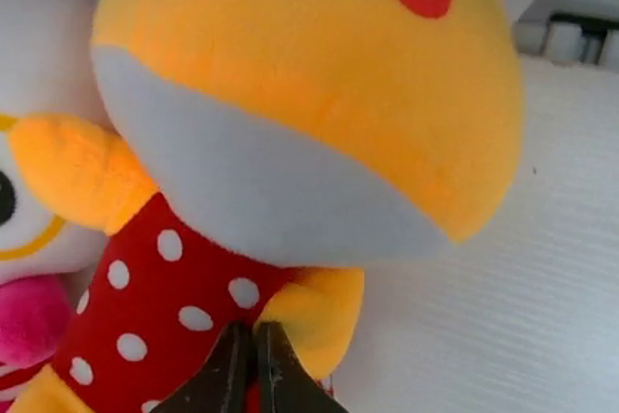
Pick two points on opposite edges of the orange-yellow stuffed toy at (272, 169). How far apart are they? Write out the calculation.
Physical size ≈ 12.7 cm
Edge pixels: (17, 158), (510, 181)
Apparent size = √((510 − 17)² + (181 − 158)²) = 494 px
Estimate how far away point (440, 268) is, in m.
0.202
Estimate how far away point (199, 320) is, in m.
0.146
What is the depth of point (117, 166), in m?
0.154
